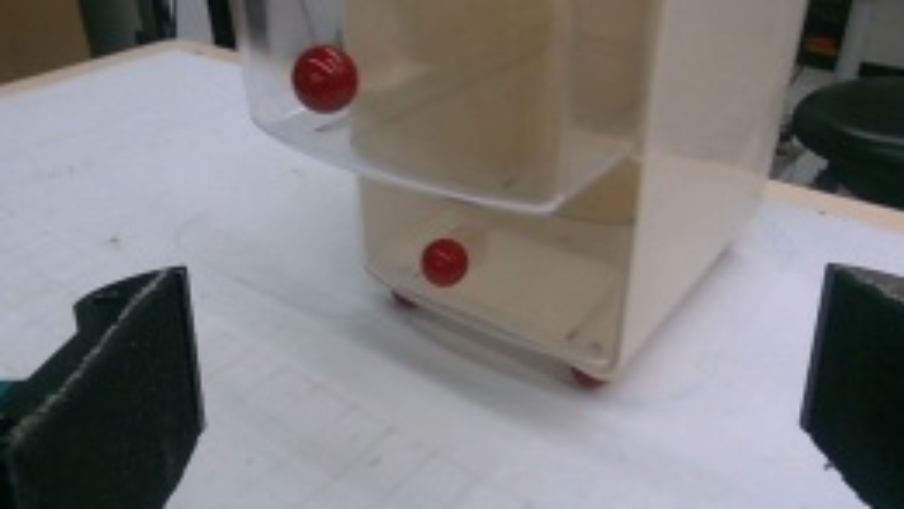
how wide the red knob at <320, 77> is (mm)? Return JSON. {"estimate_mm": 19}
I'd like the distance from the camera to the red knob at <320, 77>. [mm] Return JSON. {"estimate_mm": 217}
